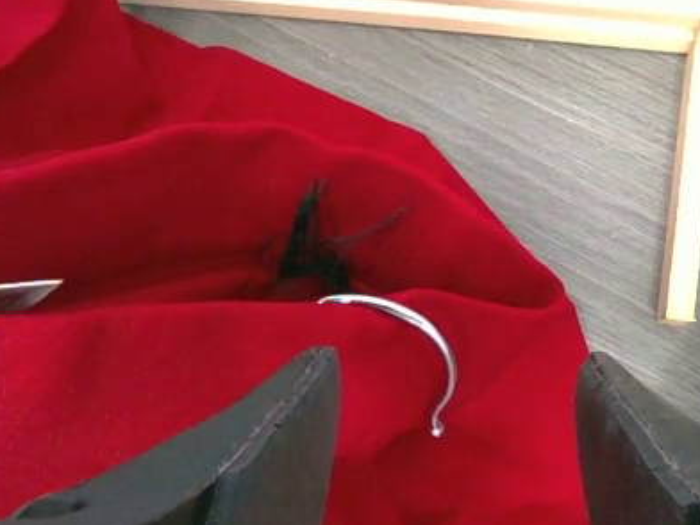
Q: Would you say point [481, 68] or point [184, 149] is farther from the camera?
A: point [481, 68]
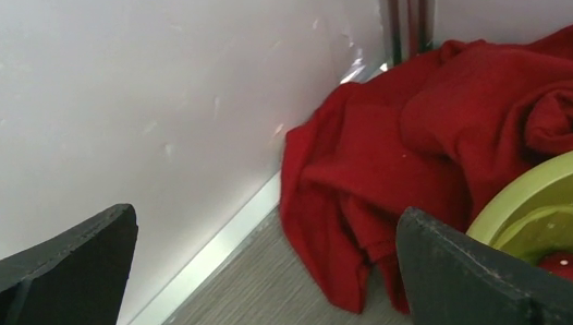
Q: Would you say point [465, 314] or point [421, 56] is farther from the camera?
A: point [421, 56]
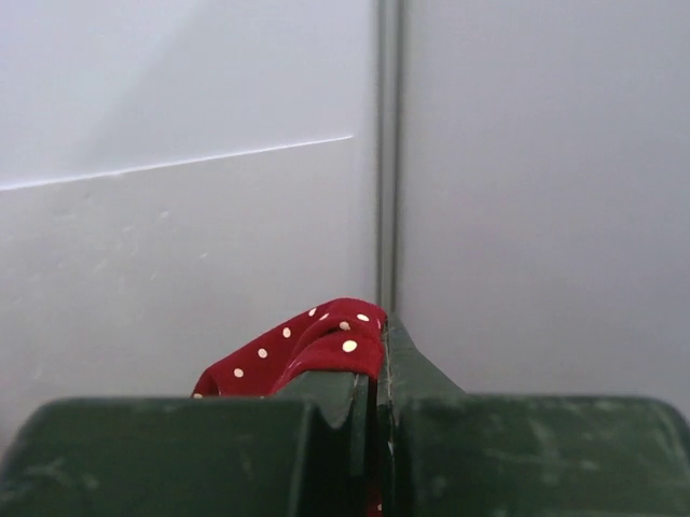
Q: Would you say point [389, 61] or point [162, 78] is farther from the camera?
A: point [389, 61]
